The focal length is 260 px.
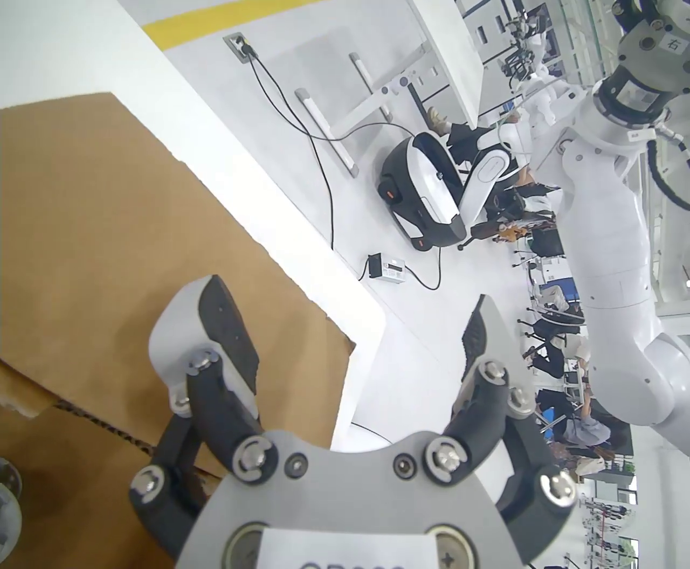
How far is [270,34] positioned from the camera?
3.743 ft

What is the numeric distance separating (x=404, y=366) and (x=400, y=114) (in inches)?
72.24

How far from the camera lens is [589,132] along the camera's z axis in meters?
0.248

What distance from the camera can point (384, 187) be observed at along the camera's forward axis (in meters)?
1.547

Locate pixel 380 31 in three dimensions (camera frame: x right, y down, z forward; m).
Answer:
(0.224, -2.030, 1.950)

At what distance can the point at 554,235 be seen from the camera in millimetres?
3854

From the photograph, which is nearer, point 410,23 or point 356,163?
point 356,163

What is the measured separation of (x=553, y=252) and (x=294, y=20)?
4.479 m

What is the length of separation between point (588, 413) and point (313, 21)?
4748 millimetres

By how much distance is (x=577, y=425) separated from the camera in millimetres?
3078

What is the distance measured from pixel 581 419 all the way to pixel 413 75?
4.242 metres

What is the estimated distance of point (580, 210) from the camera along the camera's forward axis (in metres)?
0.291

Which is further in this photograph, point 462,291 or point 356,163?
point 462,291

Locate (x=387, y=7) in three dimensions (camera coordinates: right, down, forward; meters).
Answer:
(0.313, -2.482, 2.139)

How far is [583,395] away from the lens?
3.153 m

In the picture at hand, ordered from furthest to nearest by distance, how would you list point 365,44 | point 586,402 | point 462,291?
1. point 586,402
2. point 462,291
3. point 365,44

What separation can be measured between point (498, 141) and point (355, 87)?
3.066ft

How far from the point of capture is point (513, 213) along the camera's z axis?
209.6 centimetres

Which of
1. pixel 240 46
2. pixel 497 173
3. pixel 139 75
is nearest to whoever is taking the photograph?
pixel 139 75

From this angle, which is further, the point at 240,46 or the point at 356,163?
the point at 356,163

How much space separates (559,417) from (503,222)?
2.953m

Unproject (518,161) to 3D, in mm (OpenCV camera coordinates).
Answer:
(883, -653, 1325)

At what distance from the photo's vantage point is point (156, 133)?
241mm
